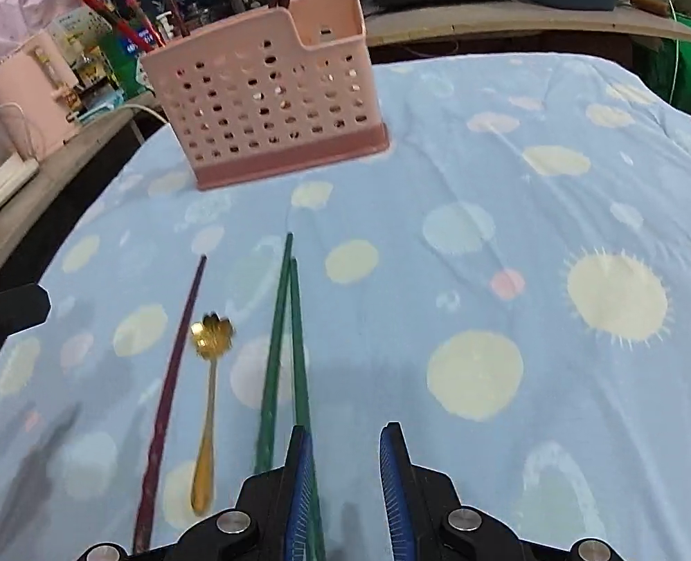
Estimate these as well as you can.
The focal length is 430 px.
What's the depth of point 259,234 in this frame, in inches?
12.3 inches

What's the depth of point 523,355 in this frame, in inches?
7.5 inches

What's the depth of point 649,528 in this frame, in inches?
4.6 inches

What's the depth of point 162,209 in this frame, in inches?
15.3 inches

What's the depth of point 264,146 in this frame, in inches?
14.0 inches

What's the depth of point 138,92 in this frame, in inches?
29.4 inches

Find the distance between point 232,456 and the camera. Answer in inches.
7.5 inches

